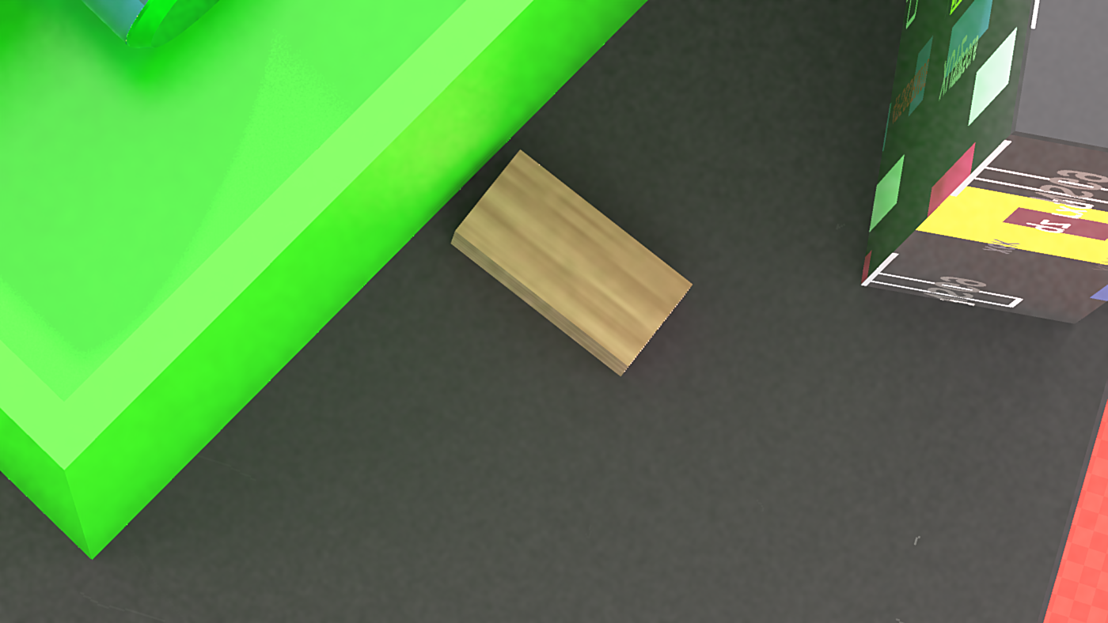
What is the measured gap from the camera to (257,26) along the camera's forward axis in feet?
3.792

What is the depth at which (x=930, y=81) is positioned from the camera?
3.589ft

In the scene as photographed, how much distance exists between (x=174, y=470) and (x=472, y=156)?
0.113 metres

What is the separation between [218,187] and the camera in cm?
114.9

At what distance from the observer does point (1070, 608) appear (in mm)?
2086

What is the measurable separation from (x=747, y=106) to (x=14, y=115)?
0.641 feet

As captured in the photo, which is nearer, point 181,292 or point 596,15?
point 181,292

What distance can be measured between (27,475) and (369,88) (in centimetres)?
16.4

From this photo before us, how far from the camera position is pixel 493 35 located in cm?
93.9

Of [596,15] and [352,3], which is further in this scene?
[352,3]

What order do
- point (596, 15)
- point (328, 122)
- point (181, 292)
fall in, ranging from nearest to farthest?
1. point (181, 292)
2. point (596, 15)
3. point (328, 122)

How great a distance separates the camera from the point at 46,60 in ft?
3.773

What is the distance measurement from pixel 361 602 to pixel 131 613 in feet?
0.197

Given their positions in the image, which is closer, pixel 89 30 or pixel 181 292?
pixel 181 292

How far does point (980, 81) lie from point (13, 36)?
283 millimetres

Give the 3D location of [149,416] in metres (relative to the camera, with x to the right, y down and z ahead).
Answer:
(-0.090, 0.023, 0.971)

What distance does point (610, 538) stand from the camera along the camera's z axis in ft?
3.762

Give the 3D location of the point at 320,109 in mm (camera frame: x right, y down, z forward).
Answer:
(-62, -54, 1154)

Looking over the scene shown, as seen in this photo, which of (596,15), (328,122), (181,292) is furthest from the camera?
(328,122)

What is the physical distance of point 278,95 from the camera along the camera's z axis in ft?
3.785

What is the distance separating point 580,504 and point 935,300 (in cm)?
11.0

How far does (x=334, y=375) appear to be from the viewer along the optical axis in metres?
1.147

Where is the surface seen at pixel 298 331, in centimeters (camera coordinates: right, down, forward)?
(-6.5, 0.5, 110.3)
